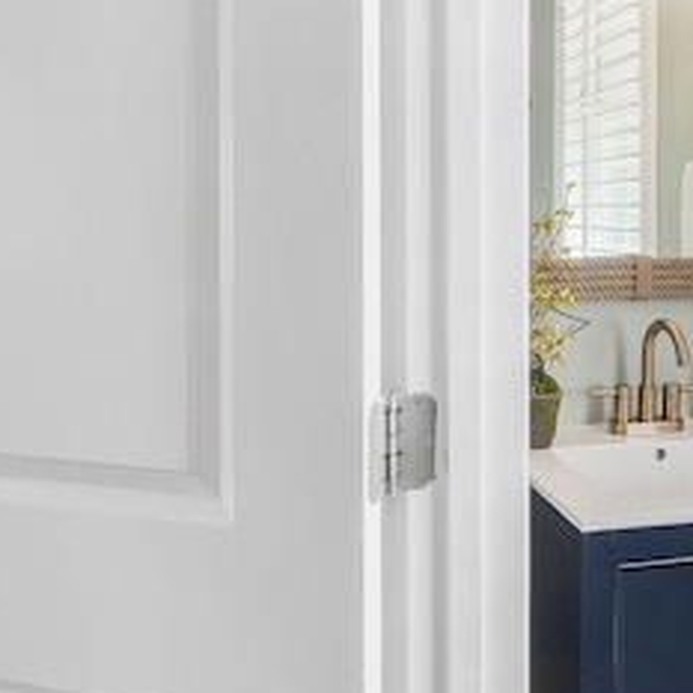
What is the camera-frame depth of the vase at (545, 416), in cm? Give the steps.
Edge pixels: (545, 391), (545, 449)
Physical size parallel to the image plane ≈ 10.6 cm
Size in pixels = 449 - 391 = 58 px
Focal length ≈ 930 px
Distance = focal length × physical size / size in pixels = 930 × 10.6 / 58 = 170.0 cm
